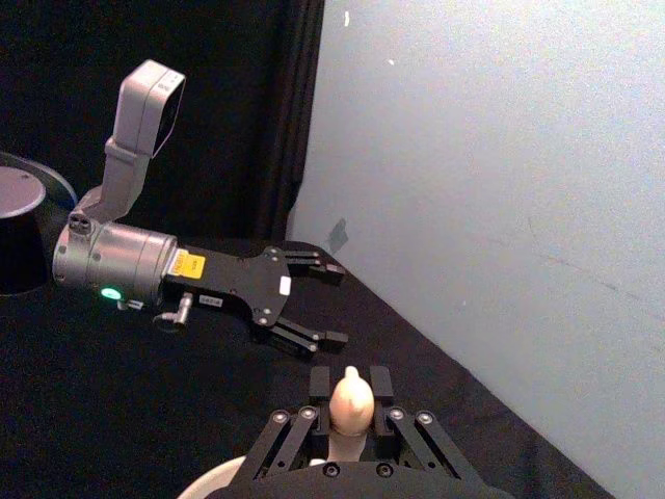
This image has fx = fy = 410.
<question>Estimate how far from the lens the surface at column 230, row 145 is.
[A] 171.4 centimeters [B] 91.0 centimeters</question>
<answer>B</answer>
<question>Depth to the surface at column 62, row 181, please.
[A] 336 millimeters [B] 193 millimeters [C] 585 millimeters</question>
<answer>A</answer>
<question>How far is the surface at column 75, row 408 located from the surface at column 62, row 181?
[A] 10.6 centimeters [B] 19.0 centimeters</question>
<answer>B</answer>
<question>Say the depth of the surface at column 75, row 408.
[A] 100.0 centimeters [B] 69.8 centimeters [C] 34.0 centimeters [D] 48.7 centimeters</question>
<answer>C</answer>
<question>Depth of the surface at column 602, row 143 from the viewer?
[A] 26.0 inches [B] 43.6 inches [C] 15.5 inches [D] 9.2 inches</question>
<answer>C</answer>
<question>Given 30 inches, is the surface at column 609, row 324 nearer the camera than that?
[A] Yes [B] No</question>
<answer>A</answer>
